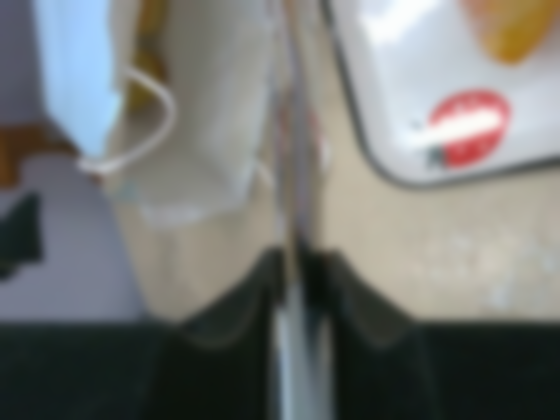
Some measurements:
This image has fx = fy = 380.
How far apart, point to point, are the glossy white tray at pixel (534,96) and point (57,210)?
77.9 cm.
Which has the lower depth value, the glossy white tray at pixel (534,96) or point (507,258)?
The glossy white tray at pixel (534,96).
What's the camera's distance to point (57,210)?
73.9 cm.
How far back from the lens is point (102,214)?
78.5 cm.
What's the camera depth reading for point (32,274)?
70.2 cm.
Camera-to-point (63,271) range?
73.2 cm.
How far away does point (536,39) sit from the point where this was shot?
16.3 cm.
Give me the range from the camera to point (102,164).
30.7 cm.
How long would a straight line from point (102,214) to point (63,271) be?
12.7 cm.
